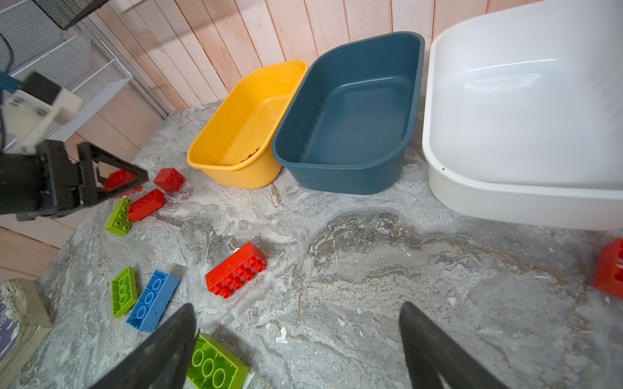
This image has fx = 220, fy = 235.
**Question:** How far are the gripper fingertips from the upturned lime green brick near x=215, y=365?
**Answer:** About 17.6 centimetres straight-line.

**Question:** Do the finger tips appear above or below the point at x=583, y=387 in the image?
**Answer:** In the image, the finger tips are above the point at x=583, y=387.

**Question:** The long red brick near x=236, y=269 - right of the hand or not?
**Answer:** No

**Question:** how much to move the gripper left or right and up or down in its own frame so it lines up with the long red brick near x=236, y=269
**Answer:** The in-plane displacement from the gripper axis to the long red brick near x=236, y=269 amounts to 7.4 centimetres left and 9.9 centimetres down.

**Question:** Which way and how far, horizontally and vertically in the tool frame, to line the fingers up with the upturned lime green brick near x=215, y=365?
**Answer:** It's 8.1 centimetres left and 14.6 centimetres down in the gripper's frame.

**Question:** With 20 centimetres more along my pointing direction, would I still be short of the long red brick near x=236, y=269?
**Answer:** No

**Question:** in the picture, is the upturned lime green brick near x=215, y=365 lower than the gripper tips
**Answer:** Yes.

